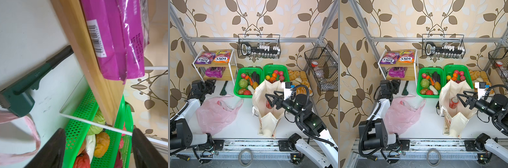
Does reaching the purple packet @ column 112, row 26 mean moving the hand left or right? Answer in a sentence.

I'd say right.

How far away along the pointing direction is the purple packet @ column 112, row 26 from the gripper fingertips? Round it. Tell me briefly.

Looks like 0.07 metres.

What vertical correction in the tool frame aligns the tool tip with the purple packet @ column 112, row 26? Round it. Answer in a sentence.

Go 0.08 metres up.

